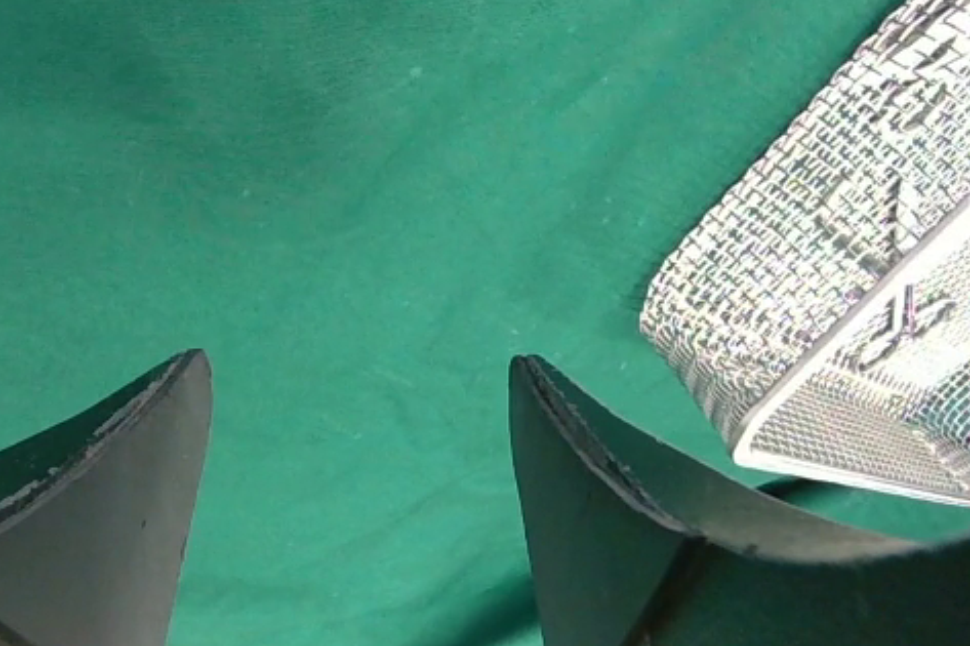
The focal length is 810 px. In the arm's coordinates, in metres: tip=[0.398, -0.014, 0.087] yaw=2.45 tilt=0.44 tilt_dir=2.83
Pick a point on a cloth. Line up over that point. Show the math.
Cloth: at (345, 83)
Where the gripper would land: (258, 167)
Offset right in the image ≈ 0.024 m
Offset up in the image ≈ 0.018 m
Image right, in the arm's axes = (cos(yaw), sin(yaw)) = (cos(2.45), sin(2.45)) = (-0.770, 0.638)
Image up, in the arm's axes = (-sin(yaw), cos(yaw)) = (-0.638, -0.770)
Move = offset right * image right + offset up * image up = 0.024 * (-0.770, 0.638) + 0.018 * (-0.638, -0.770) = (-0.030, 0.001) m
New position = tip + move = (0.398, -0.014) + (-0.030, 0.001) = (0.368, -0.013) m
Distance to move = sqrt((-0.030)^2 + 0.001^2) = 0.030 m
Already lined up (within 0.02 m)? 0.030 >= 0.02, so no
